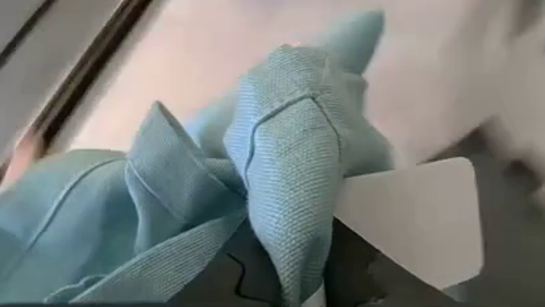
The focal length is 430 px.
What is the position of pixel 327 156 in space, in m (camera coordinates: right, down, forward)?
(0.011, 0.001, 0.089)

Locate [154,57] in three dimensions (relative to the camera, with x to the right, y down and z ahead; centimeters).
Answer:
(-12.5, -10.1, 44.3)

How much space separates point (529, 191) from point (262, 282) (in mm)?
318

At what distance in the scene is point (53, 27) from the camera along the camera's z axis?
1.83 meters

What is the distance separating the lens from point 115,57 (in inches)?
17.77

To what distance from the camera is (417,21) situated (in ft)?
1.38

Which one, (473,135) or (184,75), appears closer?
(473,135)

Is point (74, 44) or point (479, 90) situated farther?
point (74, 44)

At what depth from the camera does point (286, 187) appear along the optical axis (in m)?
0.08

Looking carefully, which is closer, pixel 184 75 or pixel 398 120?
pixel 398 120

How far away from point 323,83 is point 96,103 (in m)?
0.38

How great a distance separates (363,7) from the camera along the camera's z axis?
0.44 m

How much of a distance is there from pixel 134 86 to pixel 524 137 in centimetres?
35.4

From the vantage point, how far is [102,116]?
0.41 m

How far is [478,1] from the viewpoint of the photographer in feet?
1.38

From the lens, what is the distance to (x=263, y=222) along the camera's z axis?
3.21 inches

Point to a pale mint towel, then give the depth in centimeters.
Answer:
(279,162), 8.9 centimeters

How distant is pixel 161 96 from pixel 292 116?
1.132ft
